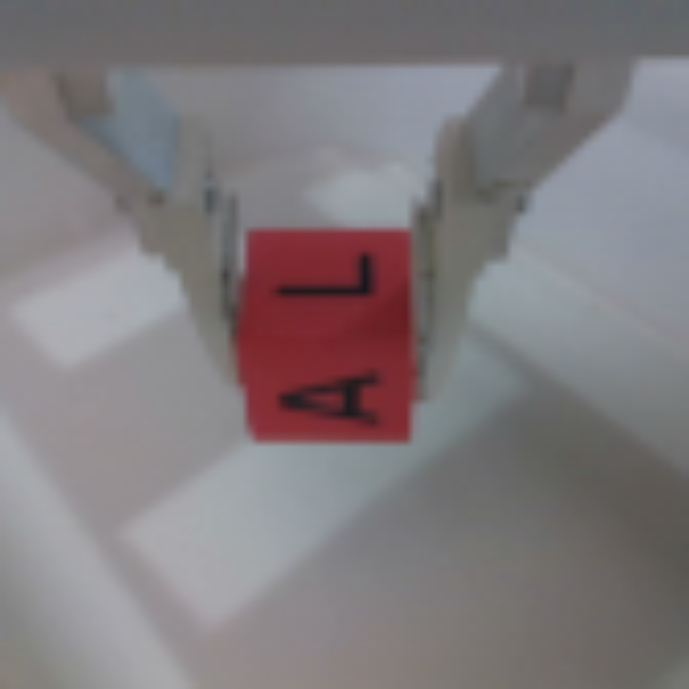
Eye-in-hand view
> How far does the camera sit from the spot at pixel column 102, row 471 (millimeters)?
Estimated at 293 mm.
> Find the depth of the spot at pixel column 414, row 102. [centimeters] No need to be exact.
37 cm, roughly.
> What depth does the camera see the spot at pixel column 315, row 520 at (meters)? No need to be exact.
Its depth is about 0.27 m.
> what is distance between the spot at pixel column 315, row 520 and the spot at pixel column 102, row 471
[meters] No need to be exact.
Roughly 0.08 m.
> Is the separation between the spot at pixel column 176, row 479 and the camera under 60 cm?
yes
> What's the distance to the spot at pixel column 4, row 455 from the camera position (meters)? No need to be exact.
Somewhere near 0.30 m.
